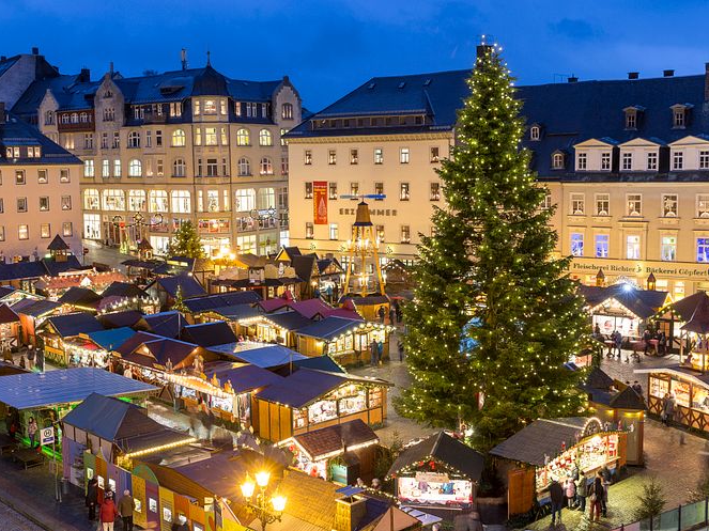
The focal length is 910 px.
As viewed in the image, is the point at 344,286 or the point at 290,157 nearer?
the point at 344,286

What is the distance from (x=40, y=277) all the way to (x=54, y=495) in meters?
33.1

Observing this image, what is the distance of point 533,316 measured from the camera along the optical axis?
81.9 feet

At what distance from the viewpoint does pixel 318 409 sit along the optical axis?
1115 inches

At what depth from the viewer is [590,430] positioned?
78.7ft

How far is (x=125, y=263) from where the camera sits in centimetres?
6119

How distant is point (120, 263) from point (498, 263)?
49700mm

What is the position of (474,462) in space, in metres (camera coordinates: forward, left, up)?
(22.85, -2.99, -4.92)

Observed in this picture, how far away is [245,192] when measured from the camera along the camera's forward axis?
77.0 meters

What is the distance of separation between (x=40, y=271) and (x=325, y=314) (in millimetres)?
22320

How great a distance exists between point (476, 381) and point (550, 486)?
3.80m

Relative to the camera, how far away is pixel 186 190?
75182mm

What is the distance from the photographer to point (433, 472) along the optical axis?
73.2 ft

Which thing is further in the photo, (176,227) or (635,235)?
(176,227)

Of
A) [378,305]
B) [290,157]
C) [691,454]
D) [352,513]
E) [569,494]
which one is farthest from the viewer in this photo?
[290,157]

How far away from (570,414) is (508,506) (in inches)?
160

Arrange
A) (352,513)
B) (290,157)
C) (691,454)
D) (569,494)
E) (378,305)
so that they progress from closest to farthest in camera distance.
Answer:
(352,513) < (569,494) < (691,454) < (378,305) < (290,157)

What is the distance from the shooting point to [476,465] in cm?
2282

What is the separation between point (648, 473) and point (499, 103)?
11.1m

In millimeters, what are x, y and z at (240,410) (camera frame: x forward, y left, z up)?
(29797, 3727, -4737)

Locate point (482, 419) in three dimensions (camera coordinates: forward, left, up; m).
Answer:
(24.64, -3.46, -4.15)

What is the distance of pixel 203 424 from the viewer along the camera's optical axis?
101 feet
